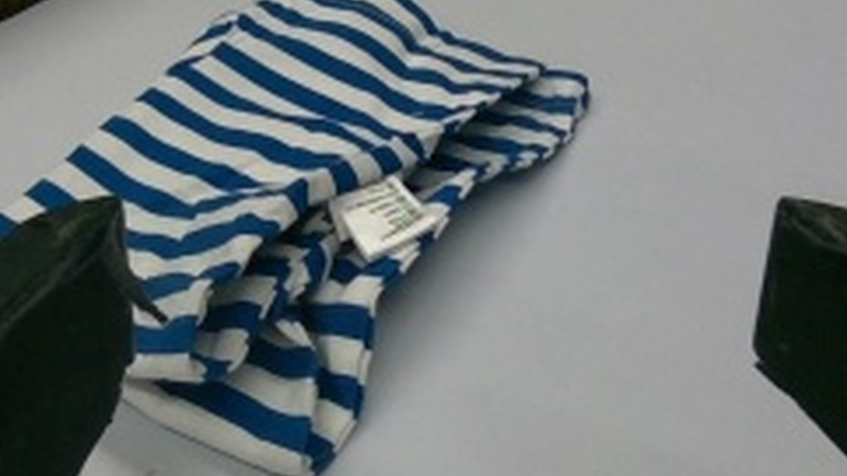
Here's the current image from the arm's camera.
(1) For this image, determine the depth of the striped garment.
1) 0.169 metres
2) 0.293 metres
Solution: 2
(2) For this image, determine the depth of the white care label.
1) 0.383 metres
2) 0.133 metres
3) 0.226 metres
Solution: 3
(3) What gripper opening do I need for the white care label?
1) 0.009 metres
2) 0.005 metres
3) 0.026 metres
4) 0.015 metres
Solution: 3
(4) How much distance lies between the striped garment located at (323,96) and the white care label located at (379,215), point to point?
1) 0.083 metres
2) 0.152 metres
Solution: 1
